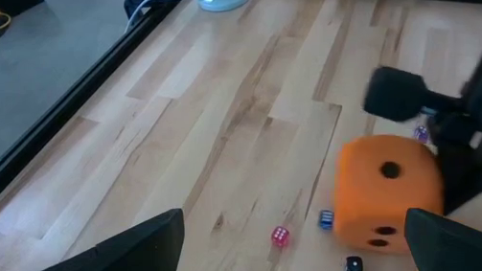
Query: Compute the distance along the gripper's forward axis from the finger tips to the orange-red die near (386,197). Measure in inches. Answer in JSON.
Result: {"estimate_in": 4.4}
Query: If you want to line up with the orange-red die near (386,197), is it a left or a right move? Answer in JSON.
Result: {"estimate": "right"}
